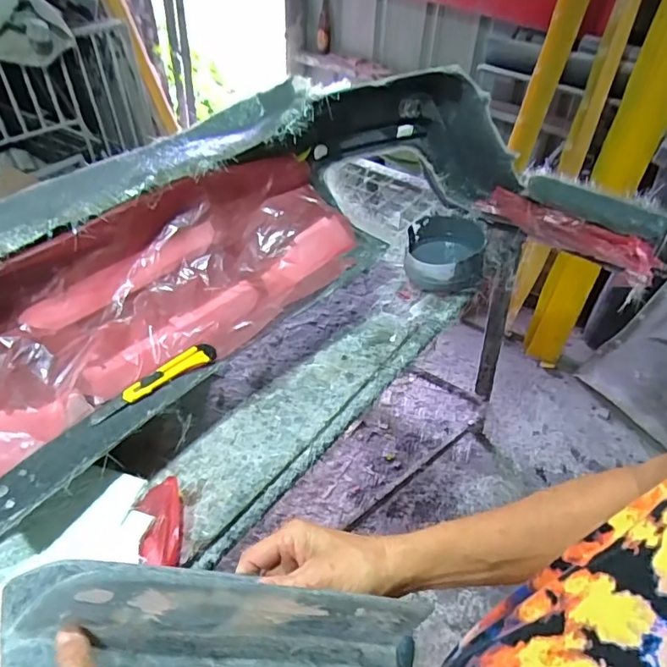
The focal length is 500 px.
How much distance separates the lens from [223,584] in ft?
1.02

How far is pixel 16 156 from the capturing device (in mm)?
1758

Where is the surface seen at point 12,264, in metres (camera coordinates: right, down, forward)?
(-0.444, -0.095, 0.685)

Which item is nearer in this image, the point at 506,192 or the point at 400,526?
the point at 506,192

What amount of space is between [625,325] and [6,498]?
179.3 cm

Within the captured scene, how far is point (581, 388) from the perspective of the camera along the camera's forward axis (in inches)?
73.17

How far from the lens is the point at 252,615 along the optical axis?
13.14 inches

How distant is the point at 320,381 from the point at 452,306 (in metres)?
0.33

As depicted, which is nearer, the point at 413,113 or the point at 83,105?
the point at 413,113

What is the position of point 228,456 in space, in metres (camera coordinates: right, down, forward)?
(-0.166, 0.194, 0.782)

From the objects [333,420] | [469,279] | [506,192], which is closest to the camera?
[333,420]

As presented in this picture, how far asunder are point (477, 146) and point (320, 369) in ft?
2.07

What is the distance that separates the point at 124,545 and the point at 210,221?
55.2cm

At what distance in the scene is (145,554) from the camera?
621 mm

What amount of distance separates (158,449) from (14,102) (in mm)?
1359

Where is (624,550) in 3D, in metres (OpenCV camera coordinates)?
(0.154, 0.115, 0.262)

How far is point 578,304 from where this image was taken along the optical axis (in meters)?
1.78

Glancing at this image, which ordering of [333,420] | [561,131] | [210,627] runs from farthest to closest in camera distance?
[561,131] > [333,420] > [210,627]

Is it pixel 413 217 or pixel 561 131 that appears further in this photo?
pixel 561 131

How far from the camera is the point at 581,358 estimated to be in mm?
1967

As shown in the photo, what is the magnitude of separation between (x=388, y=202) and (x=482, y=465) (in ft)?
2.96

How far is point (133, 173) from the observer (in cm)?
80.7

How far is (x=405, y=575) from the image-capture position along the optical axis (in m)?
0.38
